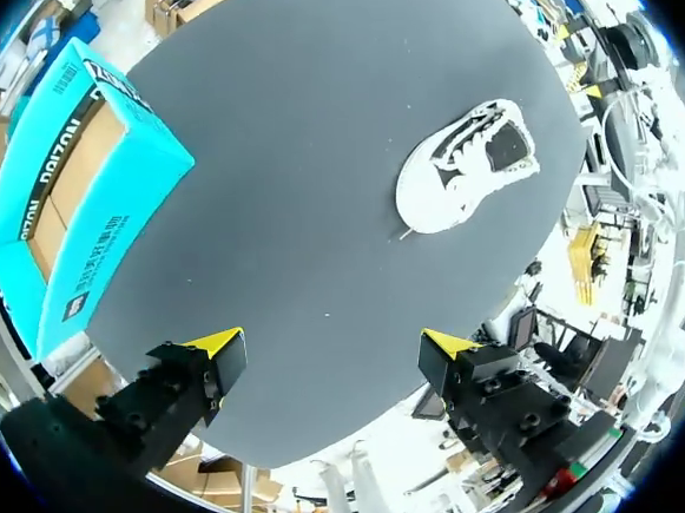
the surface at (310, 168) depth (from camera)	27.3cm
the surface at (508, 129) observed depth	21.7cm
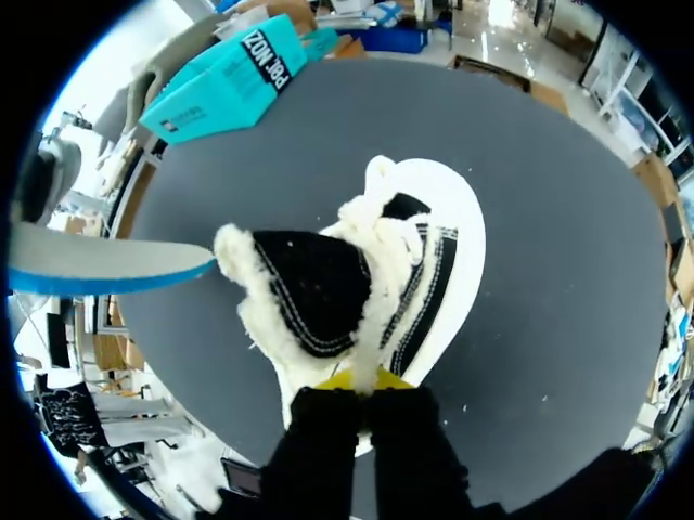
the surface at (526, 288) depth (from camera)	18.3cm
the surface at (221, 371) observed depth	23.4cm
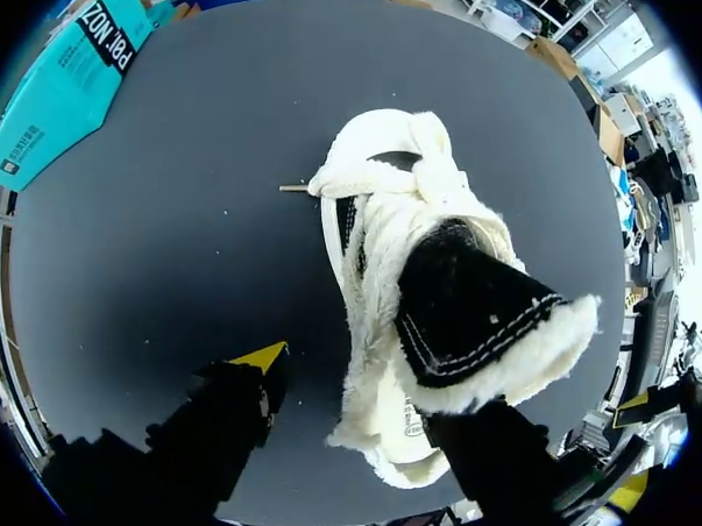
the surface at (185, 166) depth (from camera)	15.5cm
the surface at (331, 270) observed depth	16.5cm
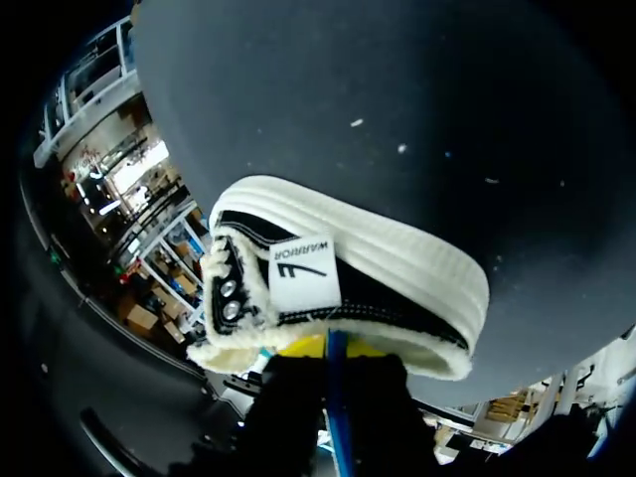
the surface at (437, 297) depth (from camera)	8.1cm
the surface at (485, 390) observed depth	18.4cm
